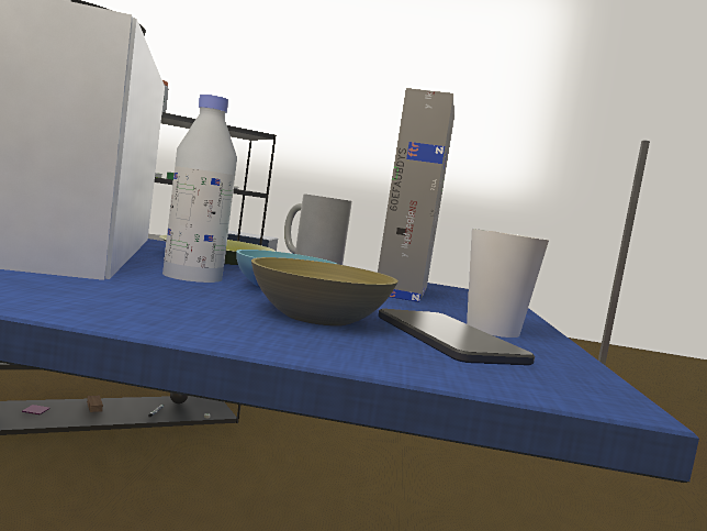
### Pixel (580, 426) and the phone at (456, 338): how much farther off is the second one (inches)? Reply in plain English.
It's 5.0 in deeper.

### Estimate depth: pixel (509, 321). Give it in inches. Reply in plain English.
The camera is 21.7 in from pixel (509, 321).

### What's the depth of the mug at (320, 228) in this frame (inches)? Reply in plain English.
Looks like 30.3 in.

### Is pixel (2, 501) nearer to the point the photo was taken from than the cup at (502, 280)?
Nope.

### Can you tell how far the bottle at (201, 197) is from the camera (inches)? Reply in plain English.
23.4 in.

